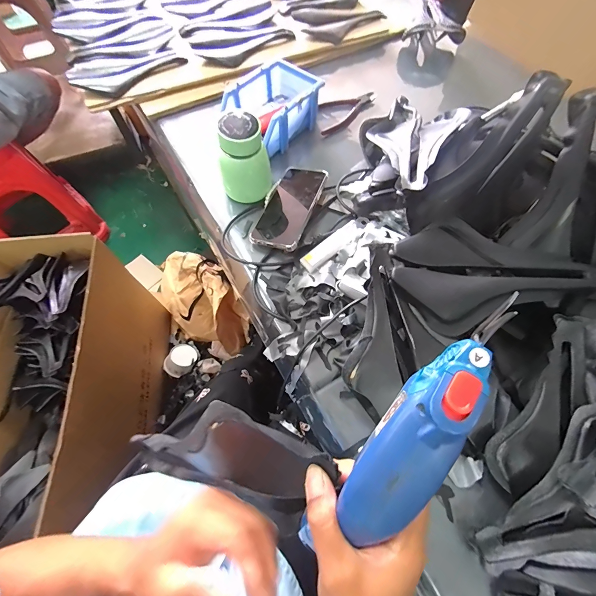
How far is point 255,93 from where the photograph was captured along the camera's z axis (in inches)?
22.69

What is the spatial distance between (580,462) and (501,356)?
0.14 m

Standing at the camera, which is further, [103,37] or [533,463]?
[103,37]

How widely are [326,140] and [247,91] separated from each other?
171mm

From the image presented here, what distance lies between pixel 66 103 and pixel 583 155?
2.43 m

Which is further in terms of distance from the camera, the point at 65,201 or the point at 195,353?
the point at 65,201

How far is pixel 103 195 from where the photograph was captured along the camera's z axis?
1.60 m

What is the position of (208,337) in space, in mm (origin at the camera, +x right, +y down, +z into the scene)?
(-350, 156, 1187)

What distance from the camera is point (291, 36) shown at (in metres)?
0.70

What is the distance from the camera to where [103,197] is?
1591 millimetres

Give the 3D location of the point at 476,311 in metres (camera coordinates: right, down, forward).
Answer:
(0.213, 0.017, 0.361)

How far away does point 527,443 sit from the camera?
341 mm

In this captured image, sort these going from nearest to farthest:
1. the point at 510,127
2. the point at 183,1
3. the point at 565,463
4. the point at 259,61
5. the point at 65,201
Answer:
the point at 565,463 → the point at 510,127 → the point at 259,61 → the point at 183,1 → the point at 65,201

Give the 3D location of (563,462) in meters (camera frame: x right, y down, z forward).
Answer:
(0.276, 0.171, 0.315)

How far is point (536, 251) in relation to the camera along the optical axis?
376mm

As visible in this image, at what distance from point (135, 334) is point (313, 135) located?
0.82m

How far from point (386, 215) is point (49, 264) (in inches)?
33.99

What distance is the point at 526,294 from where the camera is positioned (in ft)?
1.16

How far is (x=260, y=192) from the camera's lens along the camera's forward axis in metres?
0.51

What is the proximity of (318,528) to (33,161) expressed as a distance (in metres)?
1.73

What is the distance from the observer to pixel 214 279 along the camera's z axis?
0.96 metres

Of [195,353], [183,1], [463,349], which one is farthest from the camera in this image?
[195,353]

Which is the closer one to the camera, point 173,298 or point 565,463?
point 565,463
